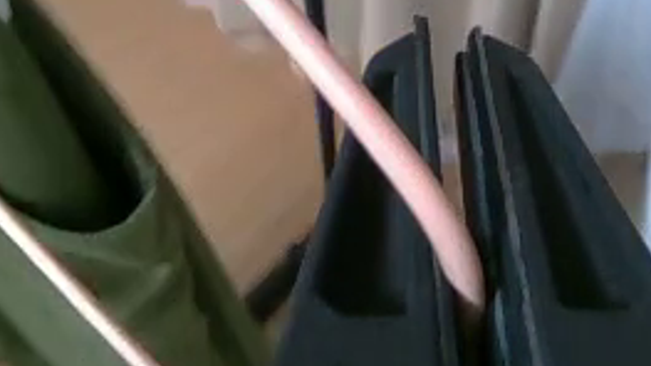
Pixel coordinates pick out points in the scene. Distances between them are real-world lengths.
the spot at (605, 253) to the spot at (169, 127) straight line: 1.27 m
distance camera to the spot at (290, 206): 1.22 m
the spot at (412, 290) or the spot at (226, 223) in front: the spot at (412, 290)
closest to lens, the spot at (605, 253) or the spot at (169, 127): the spot at (605, 253)
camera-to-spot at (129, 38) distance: 1.42 m
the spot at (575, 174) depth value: 0.10 m
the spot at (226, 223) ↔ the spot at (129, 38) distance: 0.42 m
